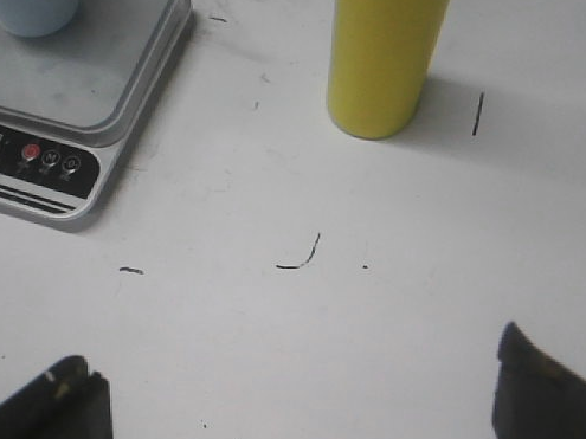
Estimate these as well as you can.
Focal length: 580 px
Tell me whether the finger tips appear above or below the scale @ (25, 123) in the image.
The finger tips appear below the scale @ (25, 123) in the image.
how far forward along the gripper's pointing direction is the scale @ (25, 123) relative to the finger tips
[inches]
Around 11.2 inches forward.
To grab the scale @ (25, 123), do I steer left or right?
Left, no doubt.
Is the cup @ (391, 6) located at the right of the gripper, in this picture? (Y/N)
Y.
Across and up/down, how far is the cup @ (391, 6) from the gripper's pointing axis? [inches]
Go 1.9 inches right and 2.9 inches up.
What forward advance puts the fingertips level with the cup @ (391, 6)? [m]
Looks like 0.218 meters.
